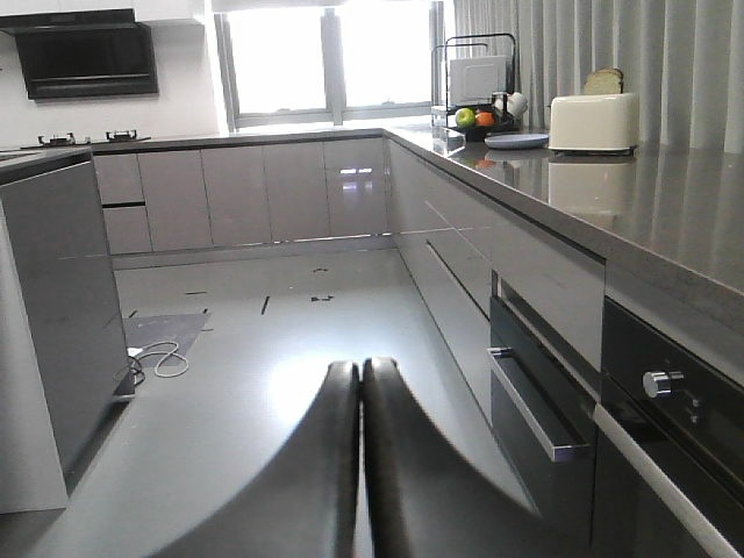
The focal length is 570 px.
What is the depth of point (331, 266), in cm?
370.4
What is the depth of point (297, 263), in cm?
385.5
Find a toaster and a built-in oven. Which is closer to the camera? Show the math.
Toaster: pixel (594, 121), depth ≈ 154.7 cm
Built-in oven: pixel (663, 465), depth ≈ 70.5 cm
Depths: 70.5 < 154.7
Answer: built-in oven
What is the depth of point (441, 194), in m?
2.053
